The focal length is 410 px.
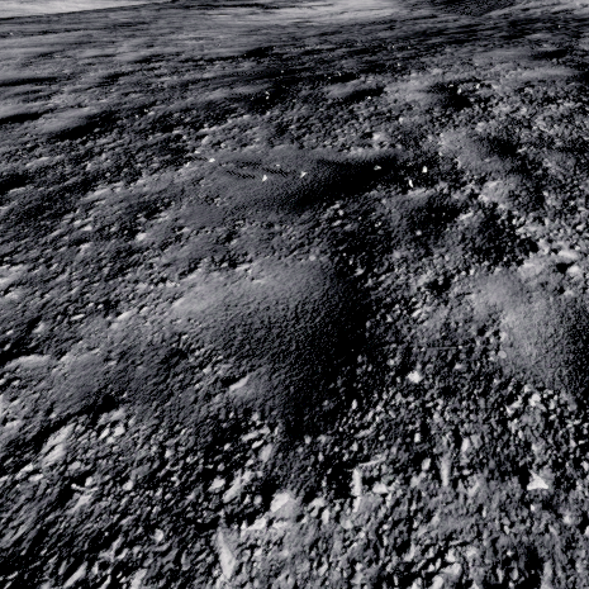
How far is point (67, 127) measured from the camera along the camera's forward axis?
4.32 metres

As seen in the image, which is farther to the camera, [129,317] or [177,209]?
[177,209]

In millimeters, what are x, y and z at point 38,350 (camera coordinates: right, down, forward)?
(-1181, 256, 1792)

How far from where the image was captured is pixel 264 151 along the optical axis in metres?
3.59

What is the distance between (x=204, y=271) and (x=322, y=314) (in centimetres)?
72

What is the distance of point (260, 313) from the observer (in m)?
1.97

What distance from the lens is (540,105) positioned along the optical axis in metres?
4.45

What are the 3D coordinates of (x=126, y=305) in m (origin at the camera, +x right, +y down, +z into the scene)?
(-0.87, 0.06, 2.02)

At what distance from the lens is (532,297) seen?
6.78 ft

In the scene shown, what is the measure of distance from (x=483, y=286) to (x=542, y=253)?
19.9 inches

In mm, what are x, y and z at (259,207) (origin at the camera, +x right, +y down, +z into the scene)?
(-253, -607, 2791)

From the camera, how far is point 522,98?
15.3 feet

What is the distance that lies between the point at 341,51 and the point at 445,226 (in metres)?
7.16

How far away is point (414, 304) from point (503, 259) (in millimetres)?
673

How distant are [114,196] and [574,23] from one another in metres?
12.7

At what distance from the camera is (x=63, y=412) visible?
60.7 inches

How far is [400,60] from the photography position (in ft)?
21.8

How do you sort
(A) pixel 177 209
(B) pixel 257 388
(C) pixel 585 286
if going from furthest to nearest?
(A) pixel 177 209
(C) pixel 585 286
(B) pixel 257 388

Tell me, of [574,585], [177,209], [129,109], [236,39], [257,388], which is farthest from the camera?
[236,39]

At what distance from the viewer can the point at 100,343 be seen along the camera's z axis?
182cm

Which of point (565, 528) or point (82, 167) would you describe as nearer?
point (565, 528)

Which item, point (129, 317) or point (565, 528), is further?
point (129, 317)

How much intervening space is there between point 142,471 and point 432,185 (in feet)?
8.64
